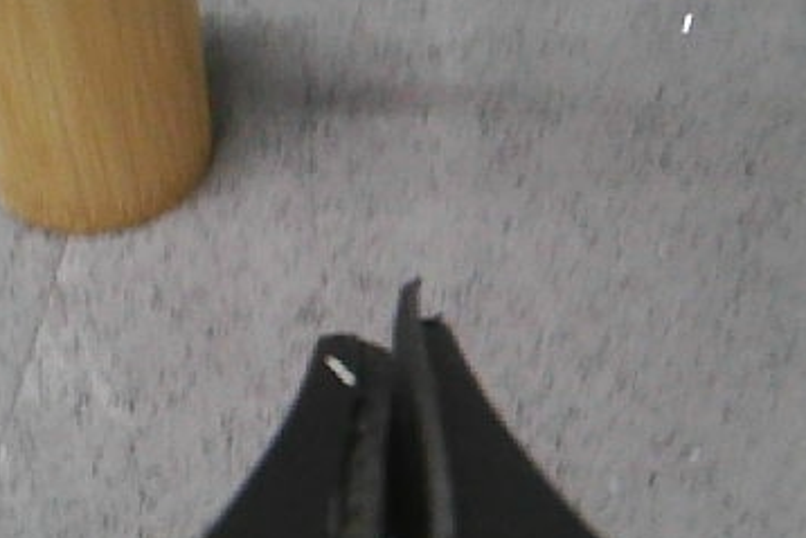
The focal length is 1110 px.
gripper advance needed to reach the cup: 7.9 inches
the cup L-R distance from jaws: left 3.5 inches
